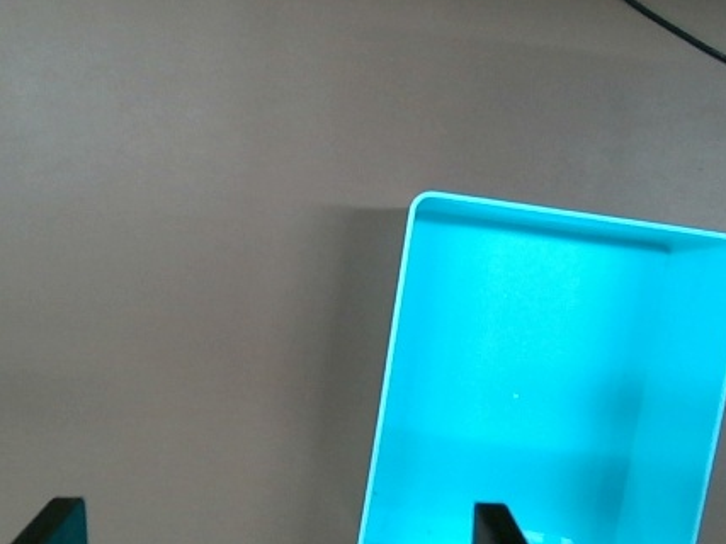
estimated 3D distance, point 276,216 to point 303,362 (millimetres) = 125
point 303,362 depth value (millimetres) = 556
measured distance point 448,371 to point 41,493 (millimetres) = 371
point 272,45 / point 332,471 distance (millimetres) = 362
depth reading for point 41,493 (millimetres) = 562
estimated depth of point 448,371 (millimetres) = 557
